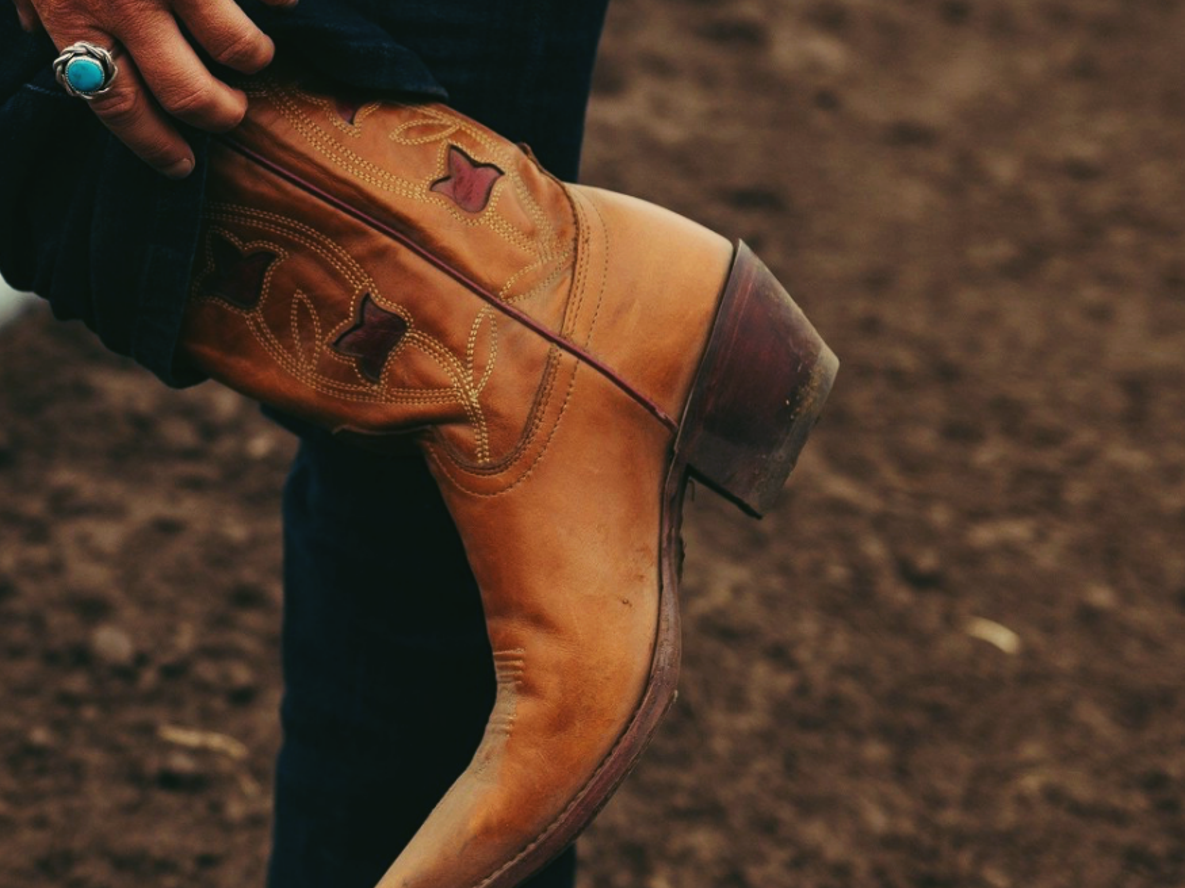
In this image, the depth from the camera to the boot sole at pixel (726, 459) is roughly 1.145 m.
